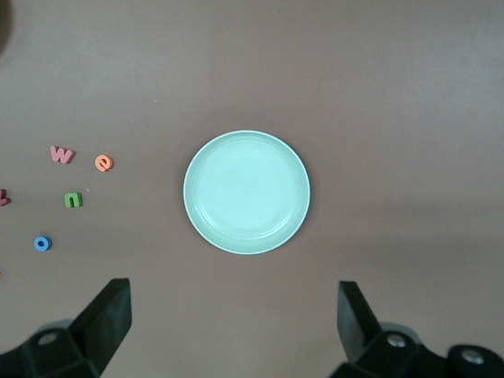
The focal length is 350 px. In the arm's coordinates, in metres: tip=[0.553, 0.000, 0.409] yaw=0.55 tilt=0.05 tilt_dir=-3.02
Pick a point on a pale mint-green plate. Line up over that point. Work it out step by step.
Pale mint-green plate: at (246, 181)
Where the gripper would land: (262, 173)
Error right in the picture ≈ -0.025 m
Error up in the picture ≈ -0.013 m
Picture right, in the arm's axes = (cos(yaw), sin(yaw)) = (cos(0.55), sin(0.55)) = (0.853, 0.523)
Picture up, in the arm's axes = (-sin(yaw), cos(yaw)) = (-0.523, 0.853)
Move = error right · picture right + error up · picture up = -0.025 · (0.853, 0.523) + (-0.013) · (-0.523, 0.853) = (-0.015, -0.024) m
Goal = tip + move = (0.553, 0.000) + (-0.015, -0.024) = (0.538, -0.024) m
Distance to move = √((-0.015)² + (-0.024)²) = 0.028 m
Lined up already (within 0.02 m)? 0.028 ≥ 0.02, so no
